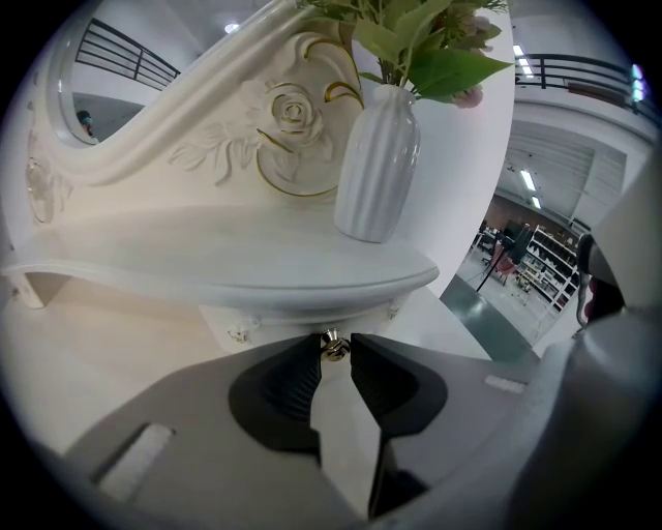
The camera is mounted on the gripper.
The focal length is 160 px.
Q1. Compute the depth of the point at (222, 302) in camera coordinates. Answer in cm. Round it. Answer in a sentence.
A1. The z-distance from the camera to the point at (222, 302) is 6 centimeters.

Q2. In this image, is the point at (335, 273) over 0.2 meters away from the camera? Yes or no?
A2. No

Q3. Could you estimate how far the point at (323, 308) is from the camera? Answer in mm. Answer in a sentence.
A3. Along the camera's viewing axis, the point at (323, 308) is 84 millimeters out.

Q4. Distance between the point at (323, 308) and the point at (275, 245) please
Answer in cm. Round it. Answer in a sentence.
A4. The point at (275, 245) lies at a distance from the point at (323, 308) of about 5 centimeters.

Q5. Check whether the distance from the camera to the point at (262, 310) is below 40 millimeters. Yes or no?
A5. No

